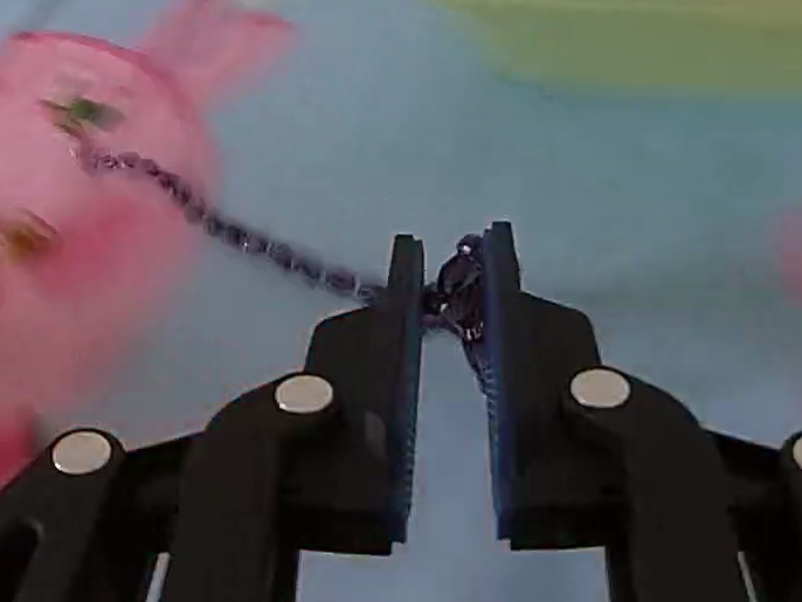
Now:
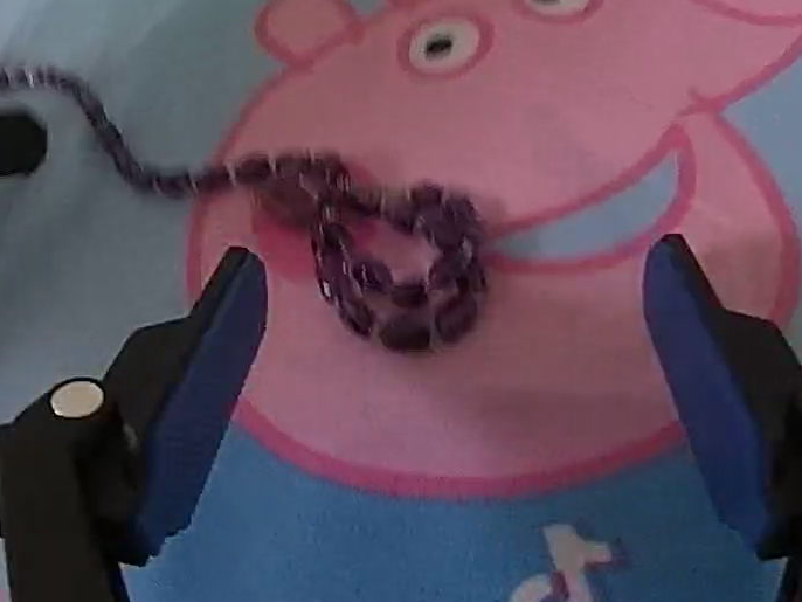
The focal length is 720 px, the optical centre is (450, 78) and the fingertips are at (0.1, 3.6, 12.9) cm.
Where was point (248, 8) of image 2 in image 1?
[764, 241]
